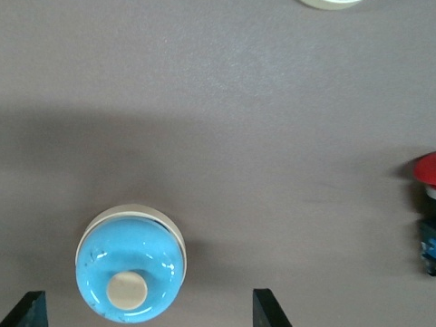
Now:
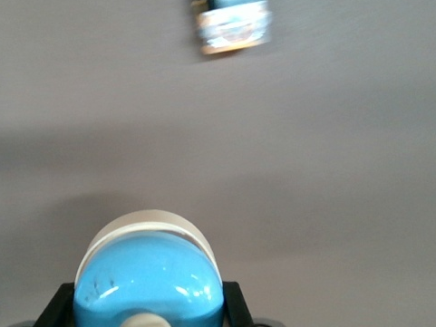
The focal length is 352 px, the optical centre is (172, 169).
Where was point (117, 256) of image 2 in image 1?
moved
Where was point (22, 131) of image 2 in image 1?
out of view
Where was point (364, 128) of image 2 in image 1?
[70, 241]
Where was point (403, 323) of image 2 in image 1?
out of view
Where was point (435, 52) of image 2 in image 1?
[161, 174]
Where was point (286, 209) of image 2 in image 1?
out of view
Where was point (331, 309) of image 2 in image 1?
out of view
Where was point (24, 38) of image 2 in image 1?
out of view
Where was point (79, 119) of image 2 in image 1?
out of view
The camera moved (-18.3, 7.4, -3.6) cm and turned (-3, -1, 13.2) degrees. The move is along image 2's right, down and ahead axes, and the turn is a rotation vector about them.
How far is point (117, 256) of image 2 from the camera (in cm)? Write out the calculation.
In image 1: it moved, so can't triangulate
Estimated depth: about 12.4 cm
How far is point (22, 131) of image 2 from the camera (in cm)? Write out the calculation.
In image 1: out of view, so can't triangulate
Estimated depth: about 23.2 cm
